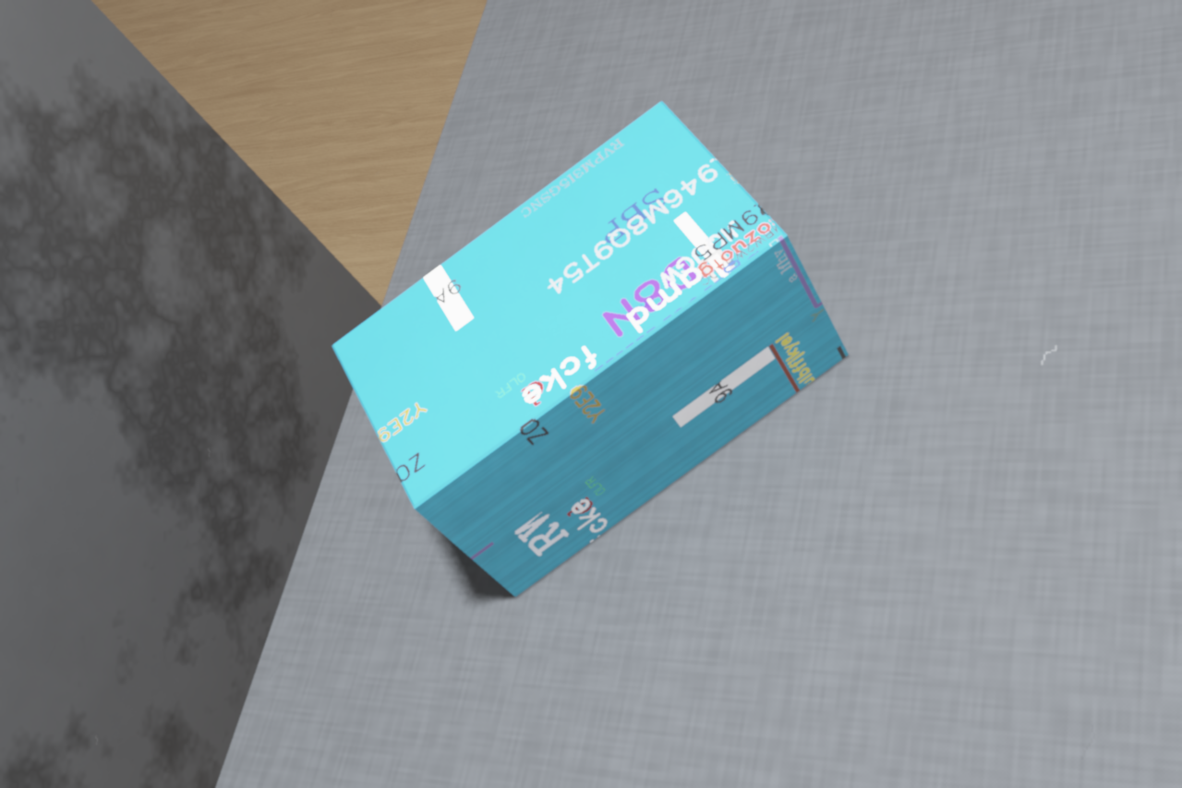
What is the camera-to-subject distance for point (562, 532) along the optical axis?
44.4cm

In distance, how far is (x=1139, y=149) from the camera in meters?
0.45

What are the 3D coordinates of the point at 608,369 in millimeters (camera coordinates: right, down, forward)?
(5, -7, 404)

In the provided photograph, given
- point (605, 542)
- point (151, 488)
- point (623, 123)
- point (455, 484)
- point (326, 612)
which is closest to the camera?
point (455, 484)

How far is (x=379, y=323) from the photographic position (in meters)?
0.45

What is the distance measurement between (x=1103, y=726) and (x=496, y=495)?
180mm

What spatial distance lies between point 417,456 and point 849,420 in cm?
13.5

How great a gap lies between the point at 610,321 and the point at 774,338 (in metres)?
0.05

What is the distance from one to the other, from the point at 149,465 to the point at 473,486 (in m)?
0.46

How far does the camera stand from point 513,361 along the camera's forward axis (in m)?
0.42

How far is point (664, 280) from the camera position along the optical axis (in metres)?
0.41

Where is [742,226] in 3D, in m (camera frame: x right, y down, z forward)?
(0.044, -0.049, 0.408)

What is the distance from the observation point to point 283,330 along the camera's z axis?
925 millimetres

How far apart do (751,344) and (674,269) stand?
0.04 meters

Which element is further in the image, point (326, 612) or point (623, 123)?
point (623, 123)

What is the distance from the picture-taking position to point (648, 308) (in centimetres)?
40.7

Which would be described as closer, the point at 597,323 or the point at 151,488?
the point at 597,323

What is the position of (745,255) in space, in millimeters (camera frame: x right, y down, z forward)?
(45, -40, 402)

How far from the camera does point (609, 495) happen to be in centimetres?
44.2

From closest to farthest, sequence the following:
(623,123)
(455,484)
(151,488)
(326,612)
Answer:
(455,484) < (326,612) < (623,123) < (151,488)

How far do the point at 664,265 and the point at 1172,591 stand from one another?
0.17 meters

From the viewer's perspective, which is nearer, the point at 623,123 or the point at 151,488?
the point at 623,123

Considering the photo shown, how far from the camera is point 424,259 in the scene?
22.02 inches
